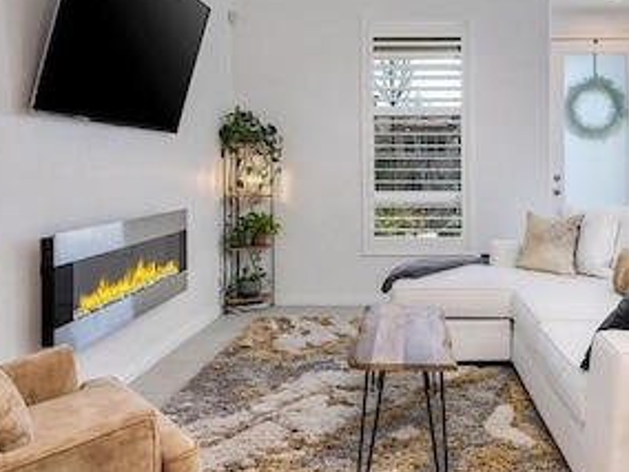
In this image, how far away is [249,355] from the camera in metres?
3.69

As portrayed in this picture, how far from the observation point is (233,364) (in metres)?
3.55

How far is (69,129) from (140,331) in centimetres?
129

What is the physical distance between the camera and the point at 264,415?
111 inches

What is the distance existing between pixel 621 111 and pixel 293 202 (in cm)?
352

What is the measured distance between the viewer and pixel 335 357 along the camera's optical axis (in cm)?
357

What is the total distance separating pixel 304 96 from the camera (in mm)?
4926

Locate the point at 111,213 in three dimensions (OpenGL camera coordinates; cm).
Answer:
(-98, 13, -312)

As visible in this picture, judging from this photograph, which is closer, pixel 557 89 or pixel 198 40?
pixel 198 40

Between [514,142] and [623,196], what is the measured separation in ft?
6.02

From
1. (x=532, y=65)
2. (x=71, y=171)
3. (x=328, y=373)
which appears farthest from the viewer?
(x=532, y=65)

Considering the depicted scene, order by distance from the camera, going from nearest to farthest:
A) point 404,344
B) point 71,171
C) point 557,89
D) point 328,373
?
point 404,344, point 71,171, point 328,373, point 557,89

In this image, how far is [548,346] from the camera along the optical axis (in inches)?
93.3

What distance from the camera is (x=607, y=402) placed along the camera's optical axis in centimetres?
165

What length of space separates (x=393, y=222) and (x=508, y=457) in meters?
2.87

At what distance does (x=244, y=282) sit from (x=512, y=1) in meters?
3.21

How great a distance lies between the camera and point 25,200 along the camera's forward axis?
8.03 ft

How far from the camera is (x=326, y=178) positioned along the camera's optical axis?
4983 mm

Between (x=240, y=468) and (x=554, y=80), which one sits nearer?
(x=240, y=468)

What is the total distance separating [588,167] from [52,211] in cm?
507

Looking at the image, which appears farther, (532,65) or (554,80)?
(554,80)

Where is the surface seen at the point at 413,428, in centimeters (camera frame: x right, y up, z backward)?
(44, -81, -257)

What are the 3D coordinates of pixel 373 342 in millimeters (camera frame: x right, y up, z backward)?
(250, -403, -2339)
